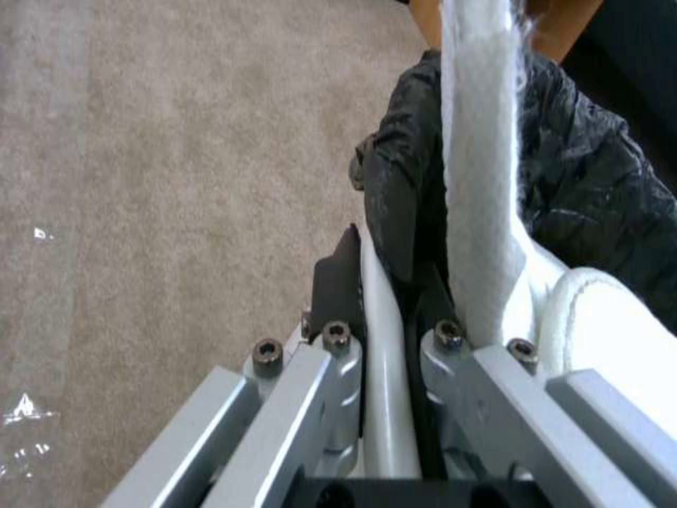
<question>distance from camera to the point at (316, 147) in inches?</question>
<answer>26.7 inches</answer>
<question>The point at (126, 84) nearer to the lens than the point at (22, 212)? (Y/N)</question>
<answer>N</answer>
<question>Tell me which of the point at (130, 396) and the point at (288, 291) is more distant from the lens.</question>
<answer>the point at (288, 291)</answer>
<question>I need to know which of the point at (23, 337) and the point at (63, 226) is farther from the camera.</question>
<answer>the point at (63, 226)</answer>
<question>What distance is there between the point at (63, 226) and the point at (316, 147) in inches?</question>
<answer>16.4 inches</answer>
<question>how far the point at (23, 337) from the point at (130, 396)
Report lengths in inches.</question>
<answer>5.0 inches</answer>
